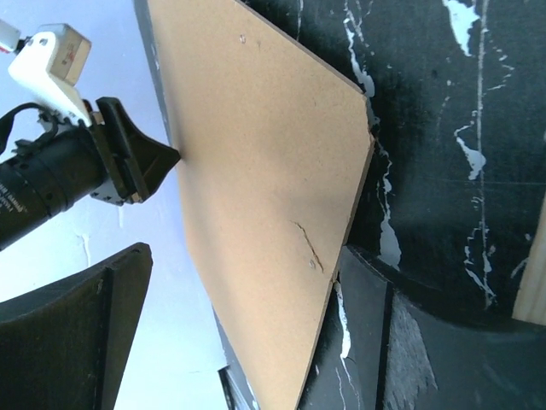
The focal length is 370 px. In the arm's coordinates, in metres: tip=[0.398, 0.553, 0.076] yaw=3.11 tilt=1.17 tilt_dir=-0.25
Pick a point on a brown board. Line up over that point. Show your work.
Brown board: pixel (267, 111)
Spot straight below the gripper: (331, 224)
Gap right in the image ≈ -0.060 m
Gap up in the image ≈ 0.029 m
Image right, in the arm's axes = (cos(yaw), sin(yaw)) = (cos(3.11), sin(3.11)) = (-1.000, 0.032)
Image up, in the arm's axes = (-sin(yaw), cos(yaw)) = (-0.032, -1.000)
Move = gap right × image right + gap up × image up = -0.060 × (-1.000, 0.032) + 0.029 × (-0.032, -1.000) = (0.059, -0.031) m
New position = tip + move = (0.398, 0.553) + (0.059, -0.031) = (0.457, 0.522) m
Distance to move = √(0.059² + (-0.031)²) = 0.067 m
Lined up to begin with (within 0.02 m)? 0.067 ≥ 0.02, so no
